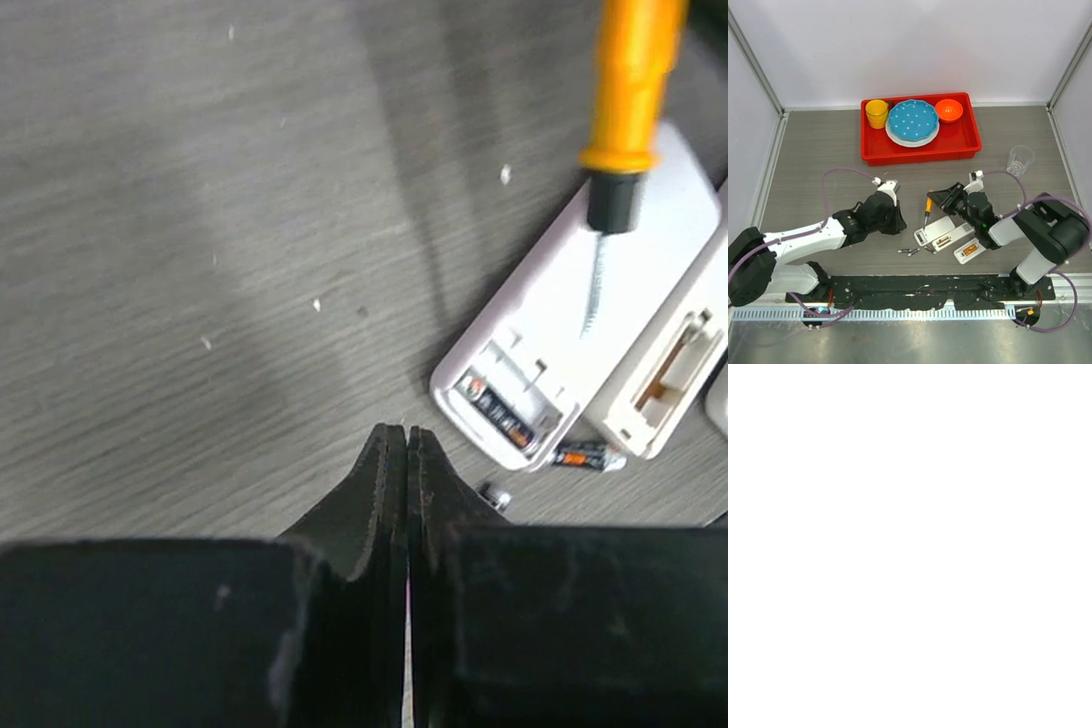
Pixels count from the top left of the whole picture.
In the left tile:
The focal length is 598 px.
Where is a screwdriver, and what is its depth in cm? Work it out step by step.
Pixel: (632, 91)
Edge pixels: (579, 159), (648, 170)
Span in the image = √((648 − 579)² + (170 − 159)²) = 70 px
True span ≈ 1.7 cm
Depth = focal length × true span ÷ span in the image = 598 × 1.7 ÷ 70 = 14.5 cm
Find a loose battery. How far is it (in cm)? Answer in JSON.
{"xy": [587, 456], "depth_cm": 23.7}
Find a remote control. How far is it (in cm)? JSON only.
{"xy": [622, 250], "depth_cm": 21.5}
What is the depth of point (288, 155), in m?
0.173
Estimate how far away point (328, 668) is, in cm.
4.4
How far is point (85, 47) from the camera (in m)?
0.147
